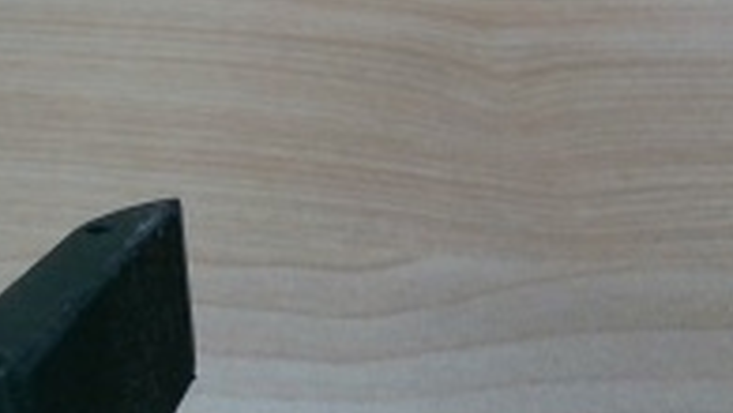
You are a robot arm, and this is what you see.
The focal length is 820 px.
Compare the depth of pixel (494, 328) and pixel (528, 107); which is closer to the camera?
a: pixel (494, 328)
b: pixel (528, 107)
a
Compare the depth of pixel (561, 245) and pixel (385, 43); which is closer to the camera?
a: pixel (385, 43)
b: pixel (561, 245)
b
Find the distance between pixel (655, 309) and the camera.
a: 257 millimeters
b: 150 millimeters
b
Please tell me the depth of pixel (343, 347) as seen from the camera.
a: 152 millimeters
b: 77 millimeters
a
